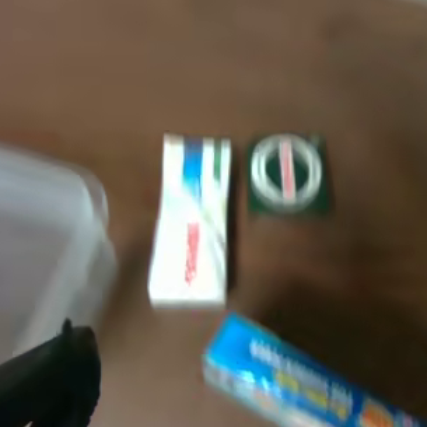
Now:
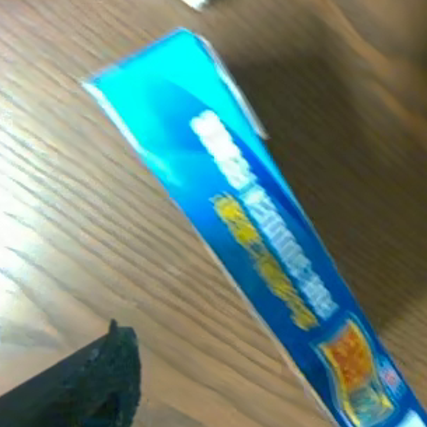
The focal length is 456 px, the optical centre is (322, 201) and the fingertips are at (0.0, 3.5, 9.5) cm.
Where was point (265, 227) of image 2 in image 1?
[299, 376]
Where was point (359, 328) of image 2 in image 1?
[373, 402]
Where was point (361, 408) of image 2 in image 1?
out of view
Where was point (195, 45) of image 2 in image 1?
[235, 321]
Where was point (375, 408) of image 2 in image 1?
out of view
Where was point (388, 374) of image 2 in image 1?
[406, 422]
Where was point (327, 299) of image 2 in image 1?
[349, 394]
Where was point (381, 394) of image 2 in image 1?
out of view
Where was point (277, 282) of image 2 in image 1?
[319, 398]
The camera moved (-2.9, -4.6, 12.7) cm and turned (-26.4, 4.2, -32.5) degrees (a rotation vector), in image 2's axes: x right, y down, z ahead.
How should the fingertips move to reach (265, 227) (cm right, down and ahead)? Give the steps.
Match in image 1: (299, 376)
Lens distortion: small
Corrected for the turn = (299, 376) rotated by (26.4, -4.2, 32.5) degrees = (239, 122)
Parallax in y = 122 - 227 = -105 px
Pixels from centre = 122 - 201 = -79 px
Depth = (focal length * move down - pixels from centre * move ahead) / parallax = (456 * (-4.6) - (-79) * 12.7) / (-105) = (-2097.6 - (-1003.3)) / (-105) = -1094.3 / (-105) = 10.4 cm
Right of the camera = (x - centre x) * depth / focal length = (265 - 322) * 10.4 / 456 = -1.3 cm
Down from the camera = (y - centre y) * depth / focal length = (227 - 201) * 10.4 / 456 = 0.6 cm
Offset = (right, down, depth) - fingertips = (-1.3, 0.6, 10.4) - (0.0, 3.5, 9.5) = (-1.3, -2.9, 0.9) cm
Would closing now pinch that exact spot? no
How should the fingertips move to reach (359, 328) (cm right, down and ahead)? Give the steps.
Match in image 1: (373, 402)
Lens distortion: small
Corrected for the turn = (373, 402) rotated by (26.4, -4.2, 32.5) degrees = (287, 178)
Parallax in y = 178 - 328 = -150 px
Pixels from centre = 178 - 201 = -23 px
Depth = (focal length * move down - pixels from centre * move ahead) / parallax = (456 * (-4.6) - (-23) * 12.7) / (-150) = (-2097.6 - (-292.1)) / (-150) = -1805.5 / (-150) = 12.0 cm
Right of the camera = (x - centre x) * depth / focal length = (359 - 322) * 12.0 / 456 = 1.0 cm
Down from the camera = (y - centre y) * depth / focal length = (328 - 201) * 12.0 / 456 = 3.3 cm
Offset = (right, down, depth) - fingertips = (1.0, 3.3, 12.0) - (0.0, 3.5, 9.5) = (1.0, -0.2, 2.5) cm
Would closing now pinch that exact spot? no
